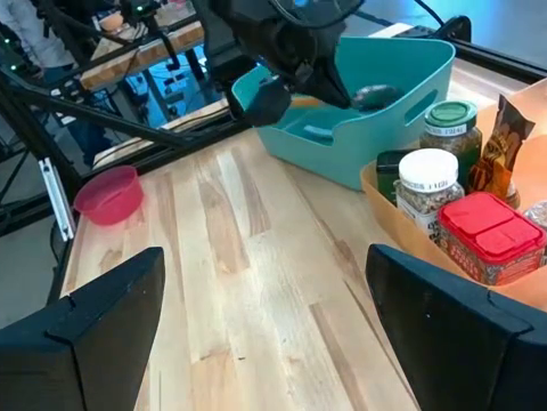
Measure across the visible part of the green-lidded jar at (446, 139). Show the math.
Actual size ≈ 5.5 cm
Edges: (422, 134), (481, 147)
Size in the image = √((481 - 422)² + (147 - 134)²) = 60 px
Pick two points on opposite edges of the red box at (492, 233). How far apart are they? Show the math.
Actual size ≈ 5.8 cm
Edges: (466, 272), (510, 208)
Size in the image = √((510 - 466)² + (272 - 208)²) = 78 px
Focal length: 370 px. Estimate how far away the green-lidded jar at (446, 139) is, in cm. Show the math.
Depth = focal length · actual size / size in the image = 370 · 5.5 / 60 = 33.9 cm
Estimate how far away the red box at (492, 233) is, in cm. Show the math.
Depth = focal length · actual size / size in the image = 370 · 5.8 / 78 = 27.5 cm
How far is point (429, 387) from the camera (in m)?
0.08
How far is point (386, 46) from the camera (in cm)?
52.2
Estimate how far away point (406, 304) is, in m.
0.09
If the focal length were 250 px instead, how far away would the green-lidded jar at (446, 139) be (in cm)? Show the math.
Depth = focal length · actual size / size in the image = 250 · 5.5 / 60 = 22.9 cm
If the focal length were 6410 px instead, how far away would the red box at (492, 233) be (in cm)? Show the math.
Depth = focal length · actual size / size in the image = 6410 · 5.8 / 78 = 476.6 cm
